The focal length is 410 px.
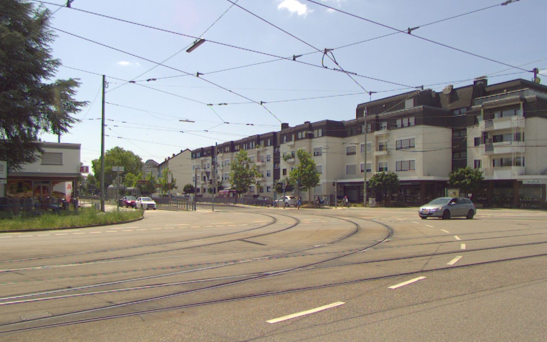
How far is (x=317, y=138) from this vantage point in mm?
64510

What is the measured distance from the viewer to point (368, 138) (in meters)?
60.2

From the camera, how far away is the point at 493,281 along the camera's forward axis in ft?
24.3

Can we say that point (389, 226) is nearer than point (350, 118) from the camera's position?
Yes

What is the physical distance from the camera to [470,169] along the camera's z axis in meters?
50.2

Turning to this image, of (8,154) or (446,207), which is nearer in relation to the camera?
(446,207)

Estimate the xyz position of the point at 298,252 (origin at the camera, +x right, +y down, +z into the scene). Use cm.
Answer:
(63, 202, 1050)

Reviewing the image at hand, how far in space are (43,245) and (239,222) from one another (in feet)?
35.1

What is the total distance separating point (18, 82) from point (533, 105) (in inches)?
2061

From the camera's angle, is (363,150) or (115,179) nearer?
(115,179)

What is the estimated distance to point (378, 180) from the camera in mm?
52081

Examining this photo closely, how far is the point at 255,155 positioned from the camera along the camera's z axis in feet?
256

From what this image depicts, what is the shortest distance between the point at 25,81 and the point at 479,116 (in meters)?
50.1

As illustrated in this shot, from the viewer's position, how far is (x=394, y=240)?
531 inches

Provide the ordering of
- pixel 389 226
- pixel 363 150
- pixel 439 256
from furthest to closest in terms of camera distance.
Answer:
1. pixel 363 150
2. pixel 389 226
3. pixel 439 256

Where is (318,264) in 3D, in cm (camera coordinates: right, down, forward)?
(95, 194, 878)

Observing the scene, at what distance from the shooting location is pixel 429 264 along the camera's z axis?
361 inches

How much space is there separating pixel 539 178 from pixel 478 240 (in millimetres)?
41981

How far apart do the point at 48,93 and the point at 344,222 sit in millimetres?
23821

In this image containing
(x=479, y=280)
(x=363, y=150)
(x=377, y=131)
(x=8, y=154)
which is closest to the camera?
(x=479, y=280)

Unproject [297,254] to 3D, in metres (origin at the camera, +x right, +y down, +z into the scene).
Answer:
(0.58, 2.00, 10.11)

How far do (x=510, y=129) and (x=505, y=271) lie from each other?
49.2 meters

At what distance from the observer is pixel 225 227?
1765 cm
